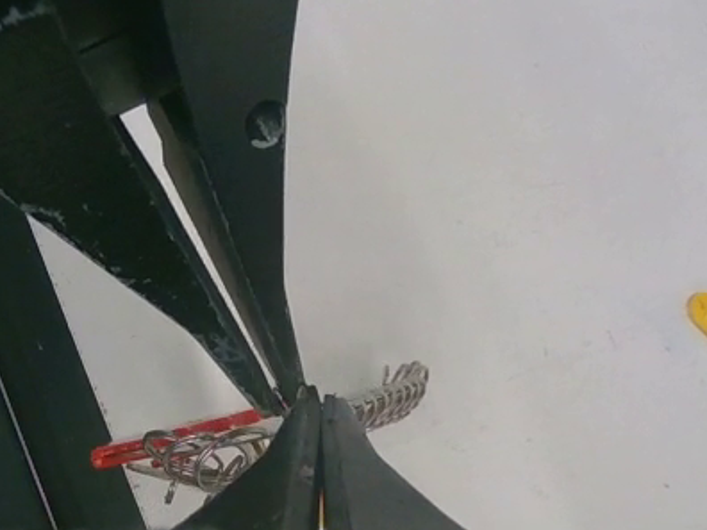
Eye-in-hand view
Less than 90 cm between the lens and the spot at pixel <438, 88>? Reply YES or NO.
YES
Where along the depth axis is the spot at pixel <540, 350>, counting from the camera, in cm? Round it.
Roughly 38 cm
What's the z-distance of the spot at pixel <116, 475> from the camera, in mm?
Roughly 305 mm
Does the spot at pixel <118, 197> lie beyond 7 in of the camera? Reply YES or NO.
NO
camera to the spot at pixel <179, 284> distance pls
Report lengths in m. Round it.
Roughly 0.13 m
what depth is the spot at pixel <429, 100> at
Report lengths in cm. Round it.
Roughly 41 cm
